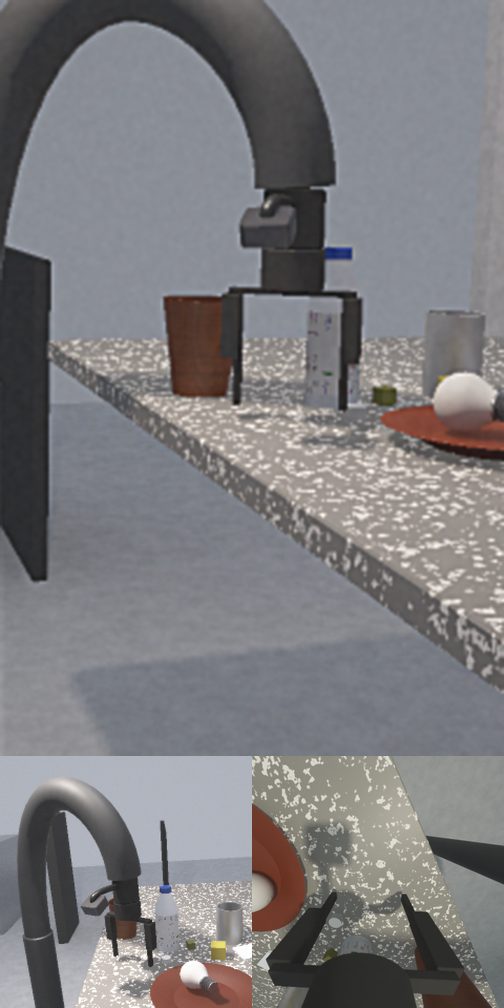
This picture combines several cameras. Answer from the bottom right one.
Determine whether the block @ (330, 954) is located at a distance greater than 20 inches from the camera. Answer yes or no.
no
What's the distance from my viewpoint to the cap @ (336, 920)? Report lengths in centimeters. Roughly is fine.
Maybe 21 centimeters.
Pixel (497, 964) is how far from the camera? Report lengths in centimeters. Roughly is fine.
That's 151 centimeters.
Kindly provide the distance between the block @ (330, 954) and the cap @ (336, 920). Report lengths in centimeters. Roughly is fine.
It's about 9 centimeters.
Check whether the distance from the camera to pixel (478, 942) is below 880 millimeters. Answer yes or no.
no
